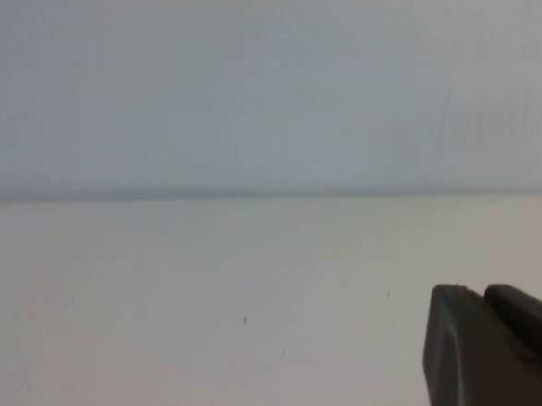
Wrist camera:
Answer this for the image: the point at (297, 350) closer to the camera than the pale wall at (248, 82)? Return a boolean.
true
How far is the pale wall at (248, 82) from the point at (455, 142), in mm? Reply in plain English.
From the pale wall at (248, 82) to the point at (455, 142) it is 284 mm.
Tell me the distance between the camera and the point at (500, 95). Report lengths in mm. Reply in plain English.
In this image, the depth of the point at (500, 95) is roughly 719 mm.
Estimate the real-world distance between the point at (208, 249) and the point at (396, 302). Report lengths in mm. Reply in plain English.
As the crow flies, the point at (208, 249) to the point at (396, 302) is 233 mm.
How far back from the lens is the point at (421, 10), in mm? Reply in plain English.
The camera depth at the point at (421, 10) is 665 mm.
